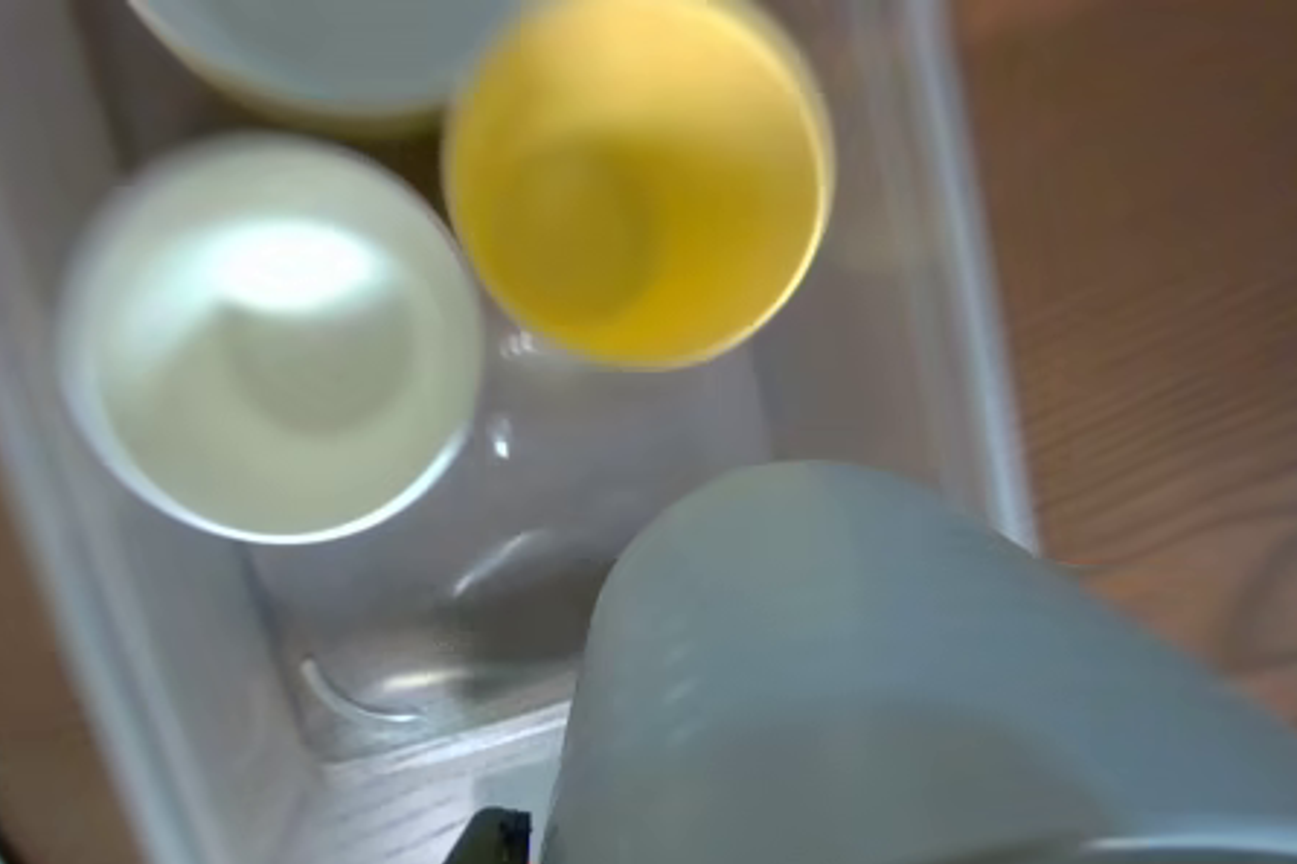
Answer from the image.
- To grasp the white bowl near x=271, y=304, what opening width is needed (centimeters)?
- Maybe 7.6 centimeters.
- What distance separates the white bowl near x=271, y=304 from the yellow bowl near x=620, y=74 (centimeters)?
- approx 9.2 centimeters
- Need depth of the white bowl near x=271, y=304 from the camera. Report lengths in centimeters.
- It's 17.8 centimeters away.
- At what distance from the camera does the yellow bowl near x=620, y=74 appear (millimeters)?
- I'd say 204 millimeters.
